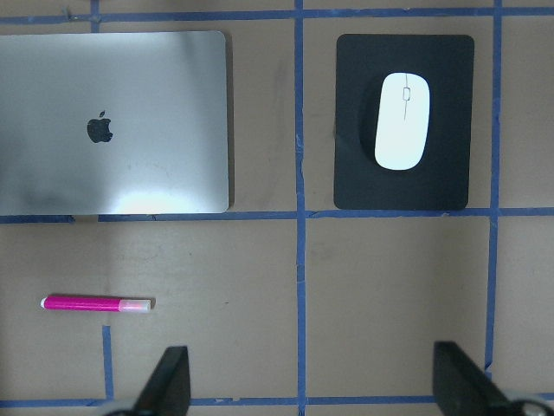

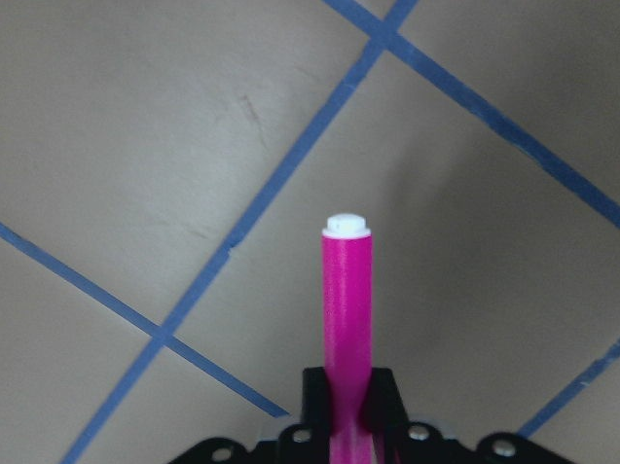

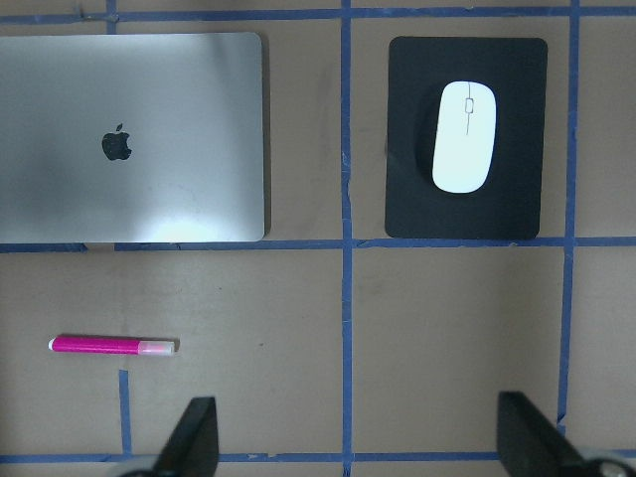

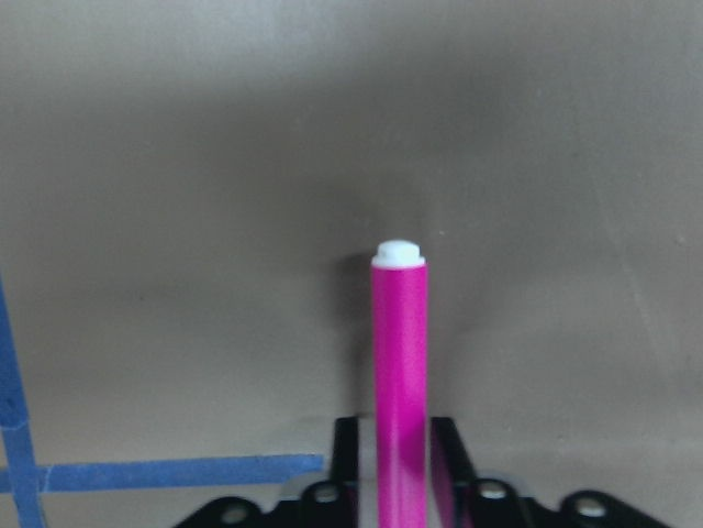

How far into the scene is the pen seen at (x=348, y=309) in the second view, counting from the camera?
Approximately 14.4 centimeters
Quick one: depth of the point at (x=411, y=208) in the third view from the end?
Approximately 27.5 centimeters
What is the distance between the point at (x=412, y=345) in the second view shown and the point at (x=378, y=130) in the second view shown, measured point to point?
Approximately 14.3 centimeters
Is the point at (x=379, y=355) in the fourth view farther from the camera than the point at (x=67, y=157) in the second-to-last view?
No
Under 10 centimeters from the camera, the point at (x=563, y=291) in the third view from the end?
No
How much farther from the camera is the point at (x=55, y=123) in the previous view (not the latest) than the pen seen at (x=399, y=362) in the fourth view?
33.9 centimeters
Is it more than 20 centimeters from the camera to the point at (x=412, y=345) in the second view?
Yes
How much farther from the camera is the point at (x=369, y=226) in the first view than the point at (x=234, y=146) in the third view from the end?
22.8 centimeters
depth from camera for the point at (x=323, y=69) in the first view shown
Approximately 48.6 centimeters
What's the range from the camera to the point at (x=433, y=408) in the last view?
Approximately 16.4 centimeters
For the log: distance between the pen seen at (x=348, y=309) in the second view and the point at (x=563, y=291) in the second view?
Approximately 20.1 centimeters
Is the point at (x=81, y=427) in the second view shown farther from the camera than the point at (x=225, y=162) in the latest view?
Yes
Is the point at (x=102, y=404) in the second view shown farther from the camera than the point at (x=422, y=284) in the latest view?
Yes
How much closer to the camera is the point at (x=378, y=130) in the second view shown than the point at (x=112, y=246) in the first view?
24.0 centimeters
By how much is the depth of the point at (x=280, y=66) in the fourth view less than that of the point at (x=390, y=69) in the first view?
33.8 centimeters
